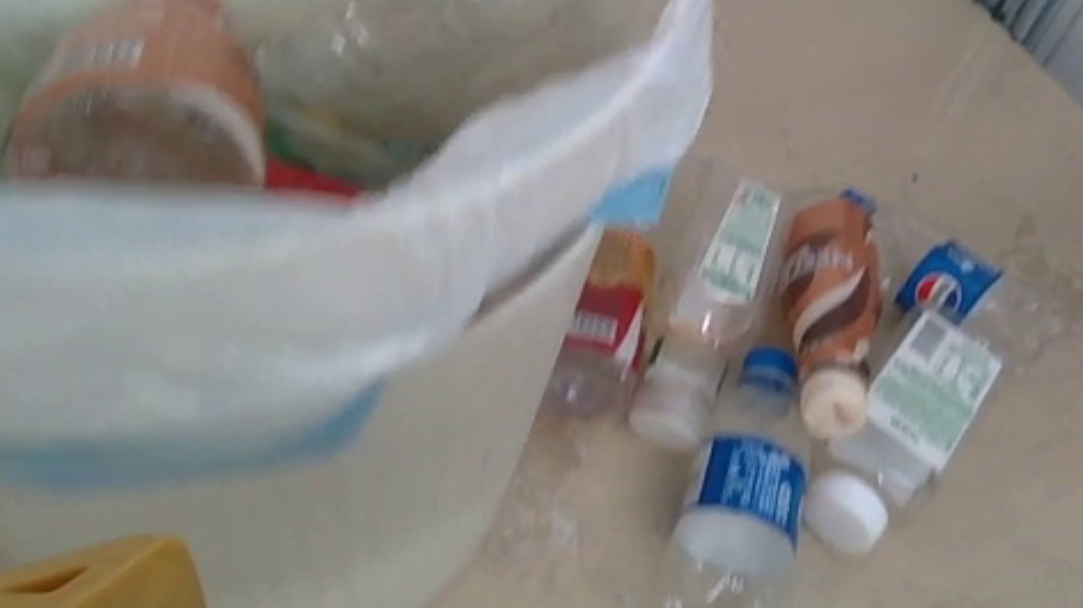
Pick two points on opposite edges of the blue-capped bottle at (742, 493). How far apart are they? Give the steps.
Actual size ≈ 5.0 cm
Edges: (694, 478), (799, 511)
Apparent size = √((799 - 694)² + (511 - 478)²) = 110 px
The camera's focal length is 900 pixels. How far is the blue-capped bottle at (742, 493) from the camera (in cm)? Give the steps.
Distance from the camera = focal length × actual size / apparent size = 900 × 5.0 / 110 = 40.9 cm
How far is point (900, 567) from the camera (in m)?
0.459
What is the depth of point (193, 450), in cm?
17.2
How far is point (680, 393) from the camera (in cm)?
45.8
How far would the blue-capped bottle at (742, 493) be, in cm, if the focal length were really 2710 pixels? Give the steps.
Distance from the camera = focal length × actual size / apparent size = 2710 × 5.0 / 110 = 123.2 cm
